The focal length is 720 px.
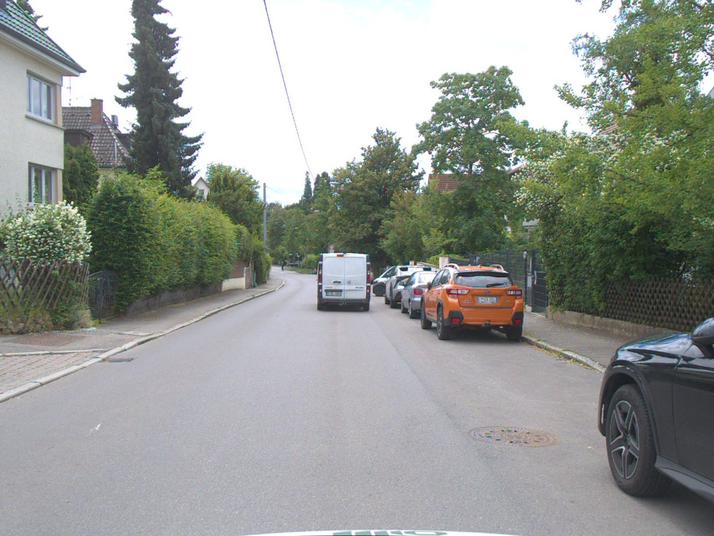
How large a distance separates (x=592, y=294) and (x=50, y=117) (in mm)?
18348

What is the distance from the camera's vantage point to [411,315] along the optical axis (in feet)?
72.7

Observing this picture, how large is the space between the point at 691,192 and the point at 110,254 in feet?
47.7

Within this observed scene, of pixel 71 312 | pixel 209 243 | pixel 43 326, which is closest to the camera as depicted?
pixel 43 326

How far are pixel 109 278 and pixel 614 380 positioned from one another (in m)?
16.4

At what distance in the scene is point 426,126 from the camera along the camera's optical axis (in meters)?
42.0

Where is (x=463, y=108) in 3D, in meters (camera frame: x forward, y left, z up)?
(40.19, -5.97, 8.49)

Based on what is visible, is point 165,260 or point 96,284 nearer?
point 96,284

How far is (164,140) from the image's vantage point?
3259 centimetres

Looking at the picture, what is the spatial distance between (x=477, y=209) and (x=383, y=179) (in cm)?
3177

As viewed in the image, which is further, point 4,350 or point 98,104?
point 98,104

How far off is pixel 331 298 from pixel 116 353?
11731 millimetres

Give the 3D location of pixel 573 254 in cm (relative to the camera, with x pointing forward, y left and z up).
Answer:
(1753, -526, 30)

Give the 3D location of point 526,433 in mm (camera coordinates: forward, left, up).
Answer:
(6818, -1600, -1487)

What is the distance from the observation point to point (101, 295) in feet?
64.6

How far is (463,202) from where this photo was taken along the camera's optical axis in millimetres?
41291

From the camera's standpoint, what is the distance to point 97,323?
17.5m

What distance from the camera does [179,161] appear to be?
34111 mm

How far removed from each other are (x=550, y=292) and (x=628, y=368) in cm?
1609

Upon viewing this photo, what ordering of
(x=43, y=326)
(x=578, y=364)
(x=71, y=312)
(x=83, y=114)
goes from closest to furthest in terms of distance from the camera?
(x=578, y=364), (x=43, y=326), (x=71, y=312), (x=83, y=114)

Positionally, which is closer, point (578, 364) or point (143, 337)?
point (578, 364)

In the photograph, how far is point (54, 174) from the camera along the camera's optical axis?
24.3 meters

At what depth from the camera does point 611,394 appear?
5409 millimetres
